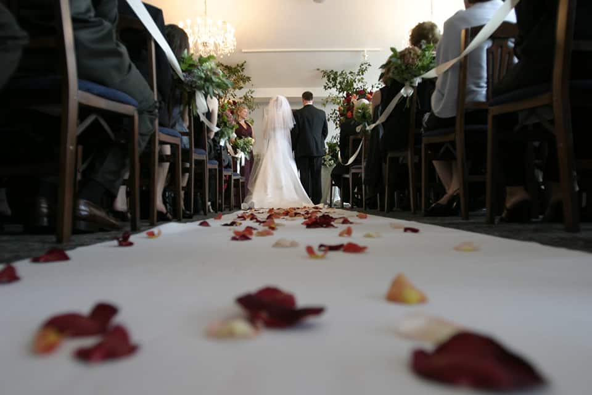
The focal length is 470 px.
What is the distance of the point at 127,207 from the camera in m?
3.15

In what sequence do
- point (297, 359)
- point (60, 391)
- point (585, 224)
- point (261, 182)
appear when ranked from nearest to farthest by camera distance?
point (60, 391) < point (297, 359) < point (585, 224) < point (261, 182)

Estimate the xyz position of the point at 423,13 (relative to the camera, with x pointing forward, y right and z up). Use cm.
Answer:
(830, 226, 326)

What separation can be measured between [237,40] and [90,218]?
8.27 metres

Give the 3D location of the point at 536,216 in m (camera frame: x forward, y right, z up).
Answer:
(2.43, 1.25, -0.10)

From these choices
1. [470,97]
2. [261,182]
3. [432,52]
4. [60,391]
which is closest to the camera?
[60,391]

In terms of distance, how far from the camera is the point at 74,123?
1419mm

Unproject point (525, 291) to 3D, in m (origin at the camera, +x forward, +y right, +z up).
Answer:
(0.66, 0.32, -0.13)

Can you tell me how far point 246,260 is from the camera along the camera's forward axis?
38.9 inches

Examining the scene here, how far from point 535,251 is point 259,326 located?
854 millimetres

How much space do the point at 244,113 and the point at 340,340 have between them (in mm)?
6754

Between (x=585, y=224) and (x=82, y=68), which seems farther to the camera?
(x=585, y=224)

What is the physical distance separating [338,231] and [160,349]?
4.81 feet

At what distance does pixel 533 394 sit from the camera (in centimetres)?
32

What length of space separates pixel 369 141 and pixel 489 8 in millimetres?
1790

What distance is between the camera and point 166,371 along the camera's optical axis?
0.37m

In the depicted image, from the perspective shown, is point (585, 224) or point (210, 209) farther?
point (210, 209)

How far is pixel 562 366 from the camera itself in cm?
38

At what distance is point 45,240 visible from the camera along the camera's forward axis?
147 cm

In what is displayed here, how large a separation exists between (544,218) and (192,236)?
159cm

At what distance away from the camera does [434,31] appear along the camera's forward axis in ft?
12.1

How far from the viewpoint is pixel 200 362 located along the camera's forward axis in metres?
0.39
